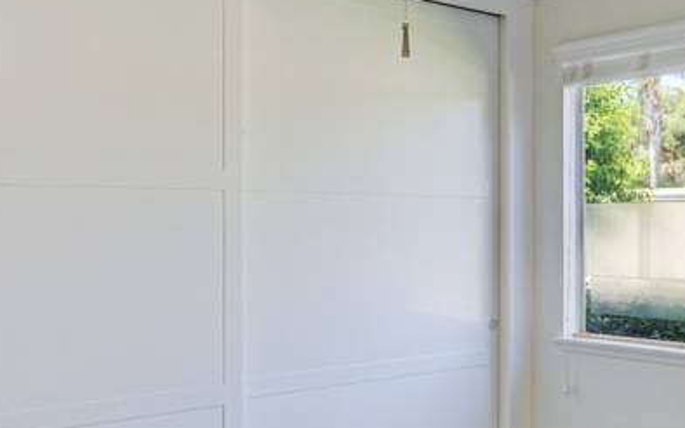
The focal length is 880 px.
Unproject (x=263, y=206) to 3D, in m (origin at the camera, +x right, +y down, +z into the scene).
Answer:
(-0.27, -0.03, 3.13)

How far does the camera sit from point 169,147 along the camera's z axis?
2904 mm

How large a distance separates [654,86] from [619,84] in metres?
0.17

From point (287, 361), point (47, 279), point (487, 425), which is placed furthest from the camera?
point (487, 425)

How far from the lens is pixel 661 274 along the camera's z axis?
3450mm

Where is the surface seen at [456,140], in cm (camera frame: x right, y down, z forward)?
(48, -31, 367)

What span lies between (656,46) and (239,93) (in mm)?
1629

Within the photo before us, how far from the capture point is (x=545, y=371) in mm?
3814

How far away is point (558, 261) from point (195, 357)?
1.64 meters

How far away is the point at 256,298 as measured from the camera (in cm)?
313

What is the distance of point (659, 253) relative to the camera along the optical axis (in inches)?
136

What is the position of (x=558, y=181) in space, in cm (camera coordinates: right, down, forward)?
(94, -14, 378)

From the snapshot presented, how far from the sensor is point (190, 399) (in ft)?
9.67

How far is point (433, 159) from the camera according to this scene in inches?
142

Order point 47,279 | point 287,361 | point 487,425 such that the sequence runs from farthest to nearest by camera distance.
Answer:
point 487,425 → point 287,361 → point 47,279

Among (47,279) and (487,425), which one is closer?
(47,279)

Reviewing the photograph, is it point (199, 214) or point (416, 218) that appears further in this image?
point (416, 218)

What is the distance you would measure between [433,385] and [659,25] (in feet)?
5.56

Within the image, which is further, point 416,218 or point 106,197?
point 416,218

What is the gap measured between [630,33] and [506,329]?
134 cm

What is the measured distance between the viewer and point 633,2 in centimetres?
347

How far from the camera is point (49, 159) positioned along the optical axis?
8.86 ft

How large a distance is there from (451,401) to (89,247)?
5.37 ft
